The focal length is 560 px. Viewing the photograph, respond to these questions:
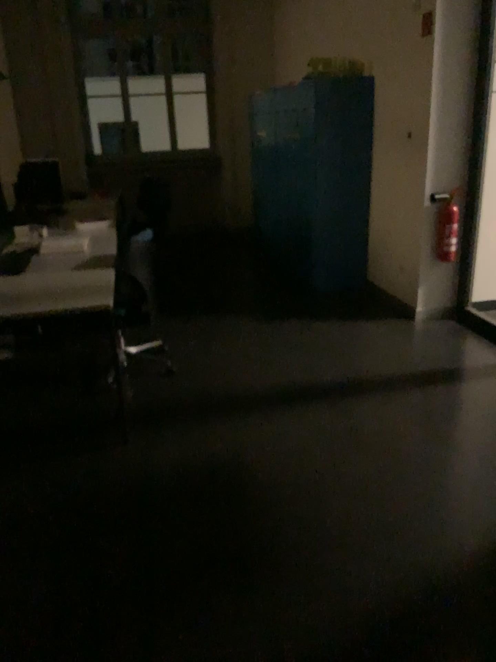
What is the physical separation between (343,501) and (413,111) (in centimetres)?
287

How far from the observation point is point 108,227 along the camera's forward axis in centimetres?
405

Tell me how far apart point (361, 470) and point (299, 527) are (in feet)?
1.53

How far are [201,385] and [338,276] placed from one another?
6.92 ft

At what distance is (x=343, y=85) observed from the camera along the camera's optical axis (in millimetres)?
4492

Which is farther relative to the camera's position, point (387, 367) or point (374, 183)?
point (374, 183)

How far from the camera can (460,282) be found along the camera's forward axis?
418cm

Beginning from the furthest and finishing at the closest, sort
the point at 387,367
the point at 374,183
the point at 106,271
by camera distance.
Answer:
1. the point at 374,183
2. the point at 387,367
3. the point at 106,271

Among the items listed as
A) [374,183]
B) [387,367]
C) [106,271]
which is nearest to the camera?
[106,271]

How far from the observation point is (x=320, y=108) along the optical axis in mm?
4688

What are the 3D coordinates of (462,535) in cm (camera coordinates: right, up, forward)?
(79, -78, 205)

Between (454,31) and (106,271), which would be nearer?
(106,271)

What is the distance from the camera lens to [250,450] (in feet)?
8.73

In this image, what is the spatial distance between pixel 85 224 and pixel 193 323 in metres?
1.10

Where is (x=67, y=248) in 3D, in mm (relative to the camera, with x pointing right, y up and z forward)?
(-1193, 500, 3689)

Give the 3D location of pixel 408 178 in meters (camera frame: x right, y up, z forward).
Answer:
(1.18, 1.06, 4.06)

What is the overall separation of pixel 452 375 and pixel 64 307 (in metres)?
2.21

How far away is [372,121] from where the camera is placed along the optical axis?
4.50 m

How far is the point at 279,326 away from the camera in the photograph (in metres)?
4.23

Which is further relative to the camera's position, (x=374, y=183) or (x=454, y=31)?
(x=374, y=183)

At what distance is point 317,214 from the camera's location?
16.0 feet

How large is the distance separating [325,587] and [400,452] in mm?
889

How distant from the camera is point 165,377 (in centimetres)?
346
